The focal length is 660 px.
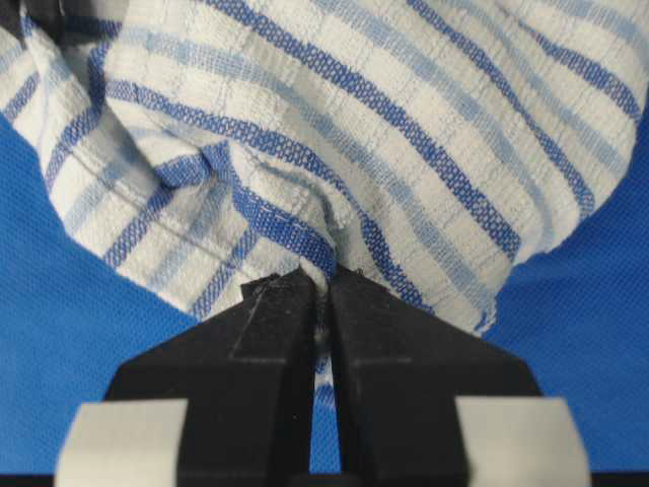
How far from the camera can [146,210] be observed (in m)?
0.164

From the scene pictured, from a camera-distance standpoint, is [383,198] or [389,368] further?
[383,198]

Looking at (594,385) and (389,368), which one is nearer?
(389,368)

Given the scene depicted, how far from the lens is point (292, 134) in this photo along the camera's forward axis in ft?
0.511

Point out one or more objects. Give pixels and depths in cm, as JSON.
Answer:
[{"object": "hem", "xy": [355, 133], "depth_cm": 16.3}]

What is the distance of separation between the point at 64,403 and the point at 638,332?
0.555 ft

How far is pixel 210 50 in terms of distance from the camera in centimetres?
15.9

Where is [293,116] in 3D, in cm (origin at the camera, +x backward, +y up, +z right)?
(-15.7, 3.3, -0.6)

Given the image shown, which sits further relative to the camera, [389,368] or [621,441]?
[621,441]

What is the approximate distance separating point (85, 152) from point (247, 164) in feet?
0.137

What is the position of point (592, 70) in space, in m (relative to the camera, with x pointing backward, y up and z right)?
(-0.171, 0.047, 0.071)

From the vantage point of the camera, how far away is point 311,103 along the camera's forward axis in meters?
0.160

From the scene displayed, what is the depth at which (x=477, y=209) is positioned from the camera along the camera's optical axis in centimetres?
16.5

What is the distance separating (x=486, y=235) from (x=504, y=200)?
1.0cm

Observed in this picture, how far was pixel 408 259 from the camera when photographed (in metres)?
0.164

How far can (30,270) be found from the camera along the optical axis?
0.186 m

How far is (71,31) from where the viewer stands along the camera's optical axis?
0.559 feet

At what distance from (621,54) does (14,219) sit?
6.71 inches
